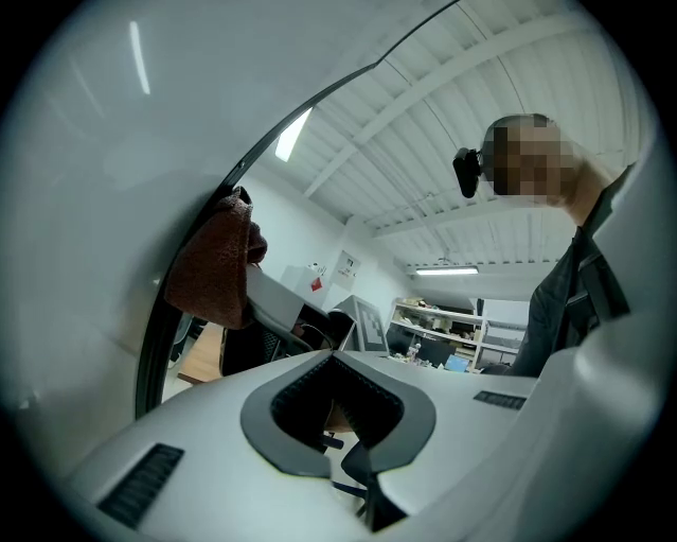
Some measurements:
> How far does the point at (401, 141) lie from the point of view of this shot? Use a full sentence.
Seen from the camera, the point at (401, 141) lies at a depth of 51.0 inches.
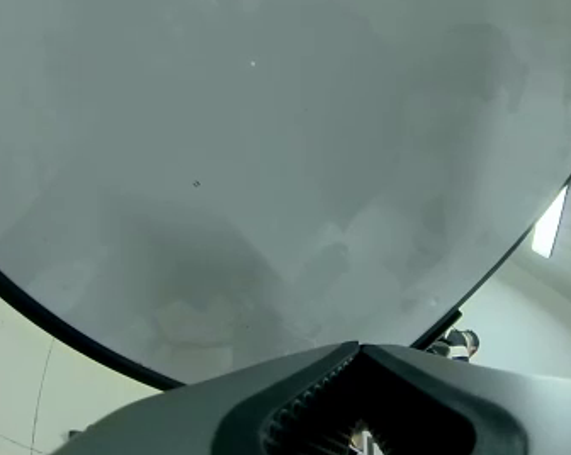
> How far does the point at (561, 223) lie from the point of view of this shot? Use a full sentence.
Seen from the camera, the point at (561, 223) lies at a depth of 54.7 inches.
